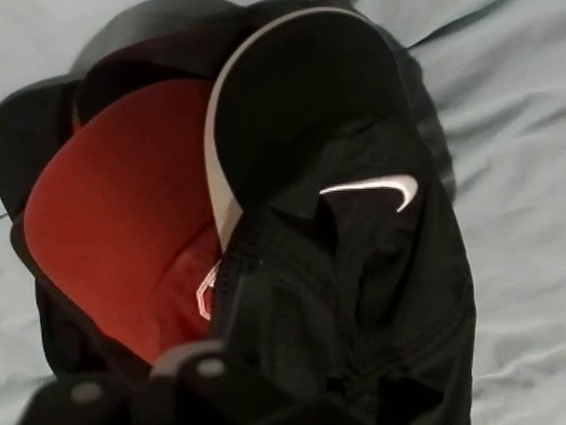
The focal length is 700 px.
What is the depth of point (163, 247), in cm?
32.8
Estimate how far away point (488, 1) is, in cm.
36.9
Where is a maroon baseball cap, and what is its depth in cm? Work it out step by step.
Position in the image: (121, 191)
Edge pixels: (24, 229), (213, 218)
Apparent size = √((213 − 24)² + (229 − 218)²) = 189 px
True size ≈ 9.4 cm
Distance = focal length × true size / apparent size = 700 × 9.4 / 189 = 34.8 cm
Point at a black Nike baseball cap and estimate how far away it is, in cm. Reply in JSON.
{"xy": [346, 258], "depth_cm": 33.9}
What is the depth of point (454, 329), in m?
0.34
